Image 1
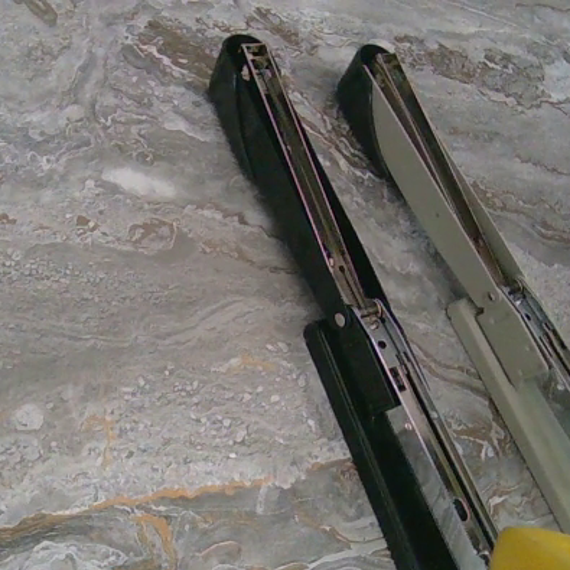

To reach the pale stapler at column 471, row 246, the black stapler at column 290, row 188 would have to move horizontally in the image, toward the right.
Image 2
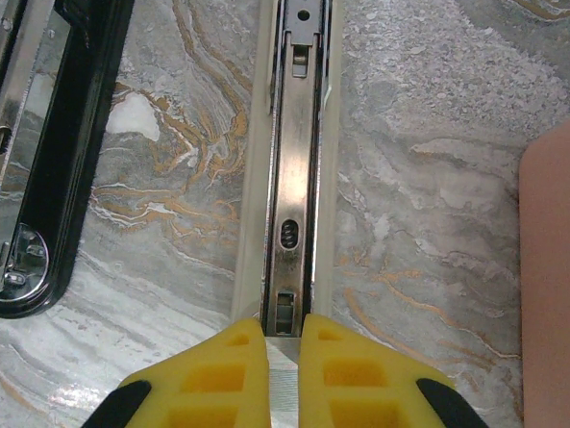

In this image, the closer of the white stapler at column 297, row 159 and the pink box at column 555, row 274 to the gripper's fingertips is the white stapler.
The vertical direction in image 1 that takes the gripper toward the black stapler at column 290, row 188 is up.
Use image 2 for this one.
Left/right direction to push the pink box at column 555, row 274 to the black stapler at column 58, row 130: left.
